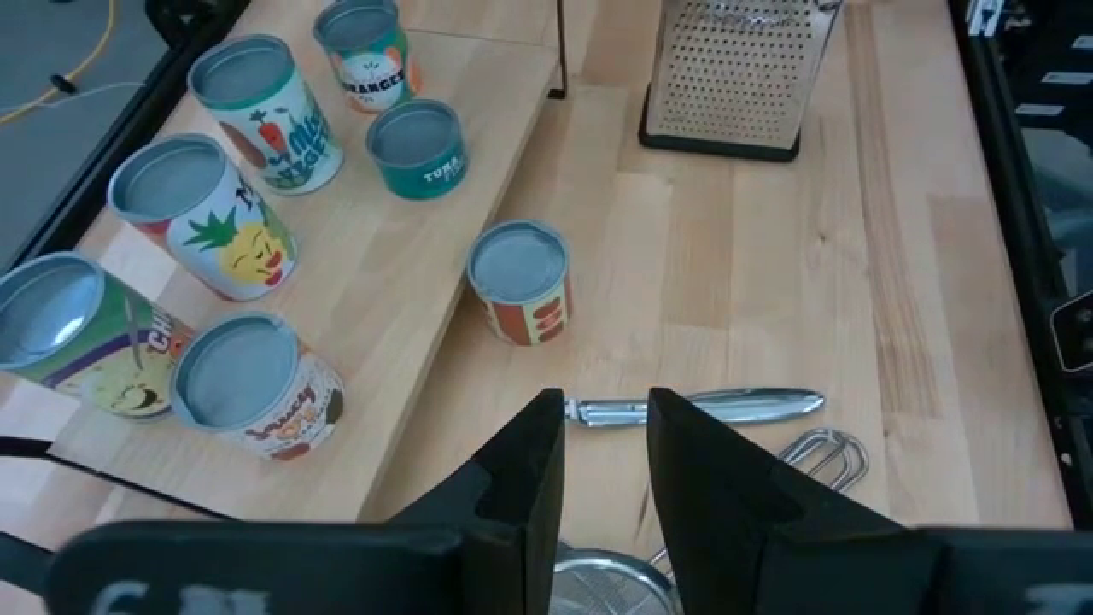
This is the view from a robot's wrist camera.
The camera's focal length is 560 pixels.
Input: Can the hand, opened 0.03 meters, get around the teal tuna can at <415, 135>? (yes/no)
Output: no
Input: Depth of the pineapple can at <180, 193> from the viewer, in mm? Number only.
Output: 303
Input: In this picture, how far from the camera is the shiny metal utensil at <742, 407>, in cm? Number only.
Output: 33.9
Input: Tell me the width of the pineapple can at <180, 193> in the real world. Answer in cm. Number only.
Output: 5.5
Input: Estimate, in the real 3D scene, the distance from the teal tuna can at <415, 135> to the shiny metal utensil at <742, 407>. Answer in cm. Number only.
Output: 28.0
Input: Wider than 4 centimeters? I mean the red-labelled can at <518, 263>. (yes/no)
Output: yes
